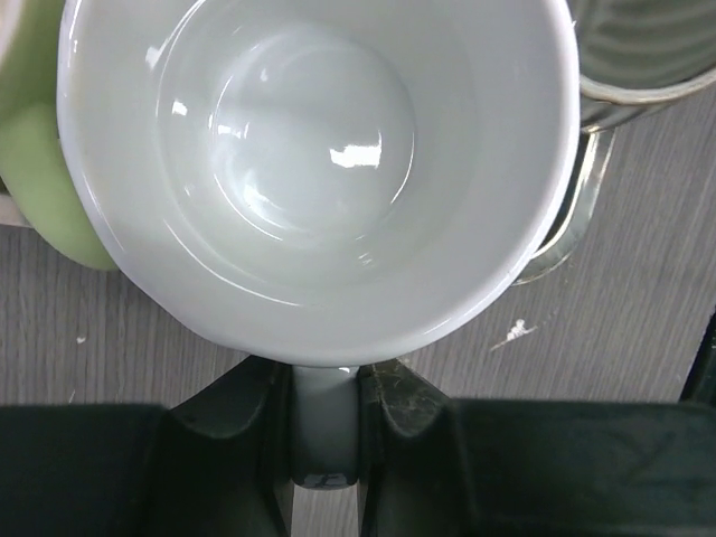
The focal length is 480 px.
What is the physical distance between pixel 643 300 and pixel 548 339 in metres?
0.049

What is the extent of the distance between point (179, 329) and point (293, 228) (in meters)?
0.100

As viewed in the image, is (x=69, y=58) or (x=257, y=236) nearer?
(x=69, y=58)

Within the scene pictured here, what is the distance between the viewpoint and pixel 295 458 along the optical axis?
0.332 feet

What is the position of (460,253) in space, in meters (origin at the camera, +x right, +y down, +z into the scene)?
(0.020, -0.003, 0.098)

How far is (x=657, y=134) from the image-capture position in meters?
0.212

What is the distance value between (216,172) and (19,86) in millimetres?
43

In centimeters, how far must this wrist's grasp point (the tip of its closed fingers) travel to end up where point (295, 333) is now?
5.7

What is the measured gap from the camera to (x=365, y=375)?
0.329 ft

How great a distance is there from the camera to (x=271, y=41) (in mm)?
117

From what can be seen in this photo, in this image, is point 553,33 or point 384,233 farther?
point 384,233

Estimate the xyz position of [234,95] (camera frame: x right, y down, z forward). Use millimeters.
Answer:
(-30, -43, 117)

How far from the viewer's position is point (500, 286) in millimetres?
90

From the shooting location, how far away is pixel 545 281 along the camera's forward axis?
22.0 centimetres

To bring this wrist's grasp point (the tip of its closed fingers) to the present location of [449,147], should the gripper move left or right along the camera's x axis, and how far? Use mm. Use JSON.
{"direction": "right", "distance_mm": 31}

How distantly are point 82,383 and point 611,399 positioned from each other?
0.245m

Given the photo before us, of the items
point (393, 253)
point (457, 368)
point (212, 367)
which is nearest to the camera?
point (393, 253)

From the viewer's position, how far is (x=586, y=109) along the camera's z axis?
127 mm

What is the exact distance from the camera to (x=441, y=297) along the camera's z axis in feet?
0.308

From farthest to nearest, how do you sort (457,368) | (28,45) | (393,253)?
(457,368) → (393,253) → (28,45)

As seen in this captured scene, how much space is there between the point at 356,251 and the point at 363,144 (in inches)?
1.08

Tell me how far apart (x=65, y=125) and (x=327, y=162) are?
59 mm

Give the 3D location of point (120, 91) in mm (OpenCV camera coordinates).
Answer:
(-47, -35, 93)

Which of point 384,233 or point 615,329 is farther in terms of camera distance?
point 615,329

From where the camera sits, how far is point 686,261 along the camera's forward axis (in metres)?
0.231

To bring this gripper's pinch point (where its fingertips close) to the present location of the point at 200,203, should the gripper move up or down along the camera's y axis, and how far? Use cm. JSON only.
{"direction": "up", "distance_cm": 3.4}

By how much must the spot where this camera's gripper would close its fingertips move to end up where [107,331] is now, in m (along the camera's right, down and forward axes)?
(-0.091, 0.007, 0.041)
